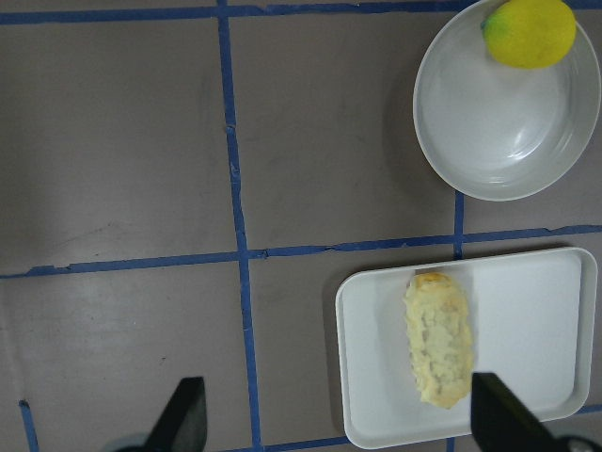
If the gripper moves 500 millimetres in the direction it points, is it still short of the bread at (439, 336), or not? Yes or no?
No.
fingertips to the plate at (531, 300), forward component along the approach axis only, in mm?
345 millimetres.
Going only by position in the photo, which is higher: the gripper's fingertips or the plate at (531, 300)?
The plate at (531, 300).
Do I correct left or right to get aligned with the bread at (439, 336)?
Right.
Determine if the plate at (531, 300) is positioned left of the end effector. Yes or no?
No.
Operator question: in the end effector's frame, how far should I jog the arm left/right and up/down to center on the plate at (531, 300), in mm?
Right: 255 millimetres, down: 62 millimetres.
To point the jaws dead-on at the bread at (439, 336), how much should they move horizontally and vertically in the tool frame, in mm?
Right: 131 millimetres, down: 86 millimetres.
